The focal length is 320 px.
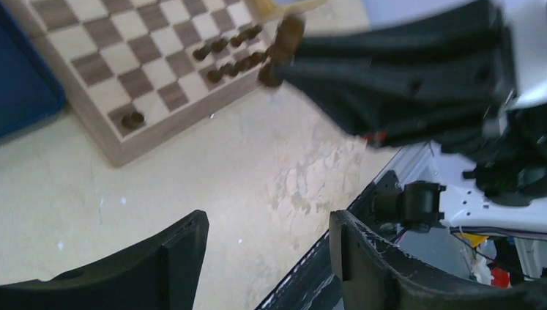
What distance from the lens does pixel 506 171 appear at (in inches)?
10.14

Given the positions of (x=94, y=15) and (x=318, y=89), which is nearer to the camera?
(x=318, y=89)

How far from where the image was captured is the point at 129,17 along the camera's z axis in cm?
36.3

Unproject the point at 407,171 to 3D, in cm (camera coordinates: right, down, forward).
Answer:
(32.0, 3.9, 73.3)

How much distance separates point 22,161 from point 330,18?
21.49 inches

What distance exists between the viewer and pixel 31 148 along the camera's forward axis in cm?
31.8

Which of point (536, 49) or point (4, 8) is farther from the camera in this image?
point (4, 8)

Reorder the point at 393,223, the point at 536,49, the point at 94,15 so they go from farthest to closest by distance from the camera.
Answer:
the point at 393,223 > the point at 94,15 > the point at 536,49

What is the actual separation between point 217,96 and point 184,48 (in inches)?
2.72

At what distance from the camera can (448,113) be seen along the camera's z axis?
0.17 m

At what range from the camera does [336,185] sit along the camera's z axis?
22.98 inches

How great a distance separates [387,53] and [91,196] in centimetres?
32.4

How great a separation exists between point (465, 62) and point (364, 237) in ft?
0.40

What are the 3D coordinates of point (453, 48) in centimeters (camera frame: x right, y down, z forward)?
(10.2, -6.0, 17.4)

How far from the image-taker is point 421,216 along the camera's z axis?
1.694ft

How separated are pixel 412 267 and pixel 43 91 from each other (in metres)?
0.38

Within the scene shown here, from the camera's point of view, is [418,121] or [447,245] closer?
[418,121]

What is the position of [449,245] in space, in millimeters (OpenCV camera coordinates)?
(479, 247, 822)

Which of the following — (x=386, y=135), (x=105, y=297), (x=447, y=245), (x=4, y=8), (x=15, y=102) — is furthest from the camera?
(x=447, y=245)

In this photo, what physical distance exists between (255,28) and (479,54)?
33.9 centimetres

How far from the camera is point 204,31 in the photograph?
1.375 ft

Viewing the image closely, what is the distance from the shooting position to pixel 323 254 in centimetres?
53.9

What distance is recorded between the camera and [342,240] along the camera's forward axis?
125mm
